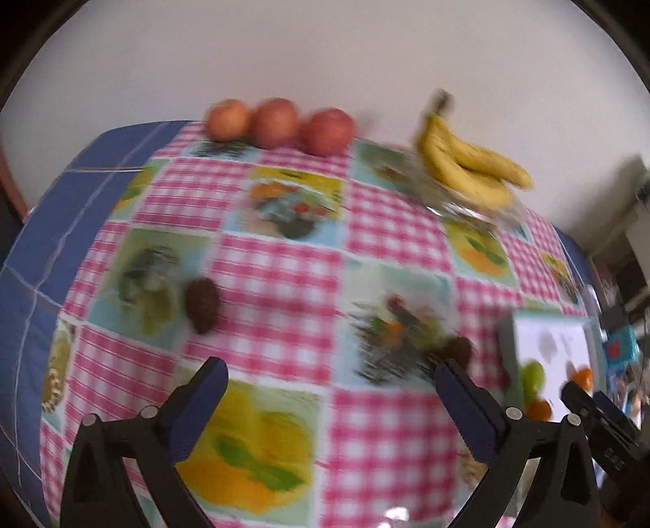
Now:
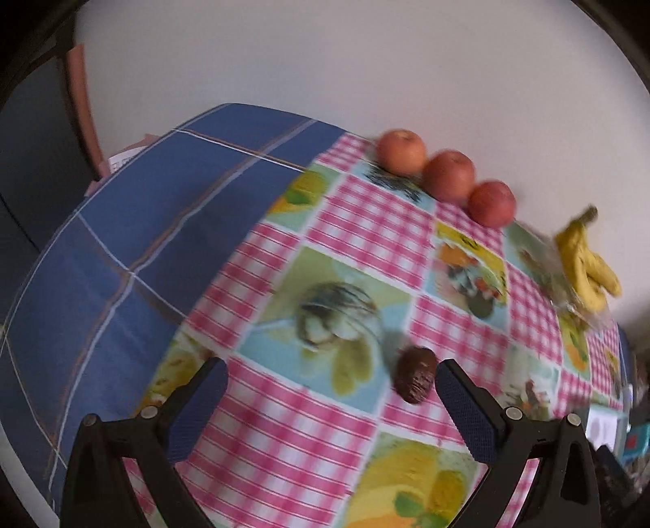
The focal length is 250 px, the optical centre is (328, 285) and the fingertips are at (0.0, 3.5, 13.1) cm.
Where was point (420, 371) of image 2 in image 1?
[198, 303]
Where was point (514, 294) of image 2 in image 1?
[357, 208]
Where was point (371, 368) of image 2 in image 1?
[172, 310]
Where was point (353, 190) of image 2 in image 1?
[176, 169]
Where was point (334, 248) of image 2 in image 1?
[151, 221]
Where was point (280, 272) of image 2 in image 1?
[114, 253]
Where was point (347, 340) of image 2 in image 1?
[155, 291]
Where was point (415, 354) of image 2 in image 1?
[194, 288]
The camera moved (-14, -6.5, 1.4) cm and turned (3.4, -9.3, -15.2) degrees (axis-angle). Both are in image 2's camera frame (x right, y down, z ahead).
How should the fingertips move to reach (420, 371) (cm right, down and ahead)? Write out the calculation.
Same point in image 1: (198, 303)
Lens distortion: too large to triangulate
Estimated depth ≈ 16.4 cm
Right of the camera ≈ 6.6 cm
Down from the camera ≈ 6.2 cm
Offset = (right, down, depth) - fingertips = (6.6, 6.2, 16.4) - (0.0, 3.5, 13.1) = (6.6, 2.7, 3.3) cm
Between the fingers? no
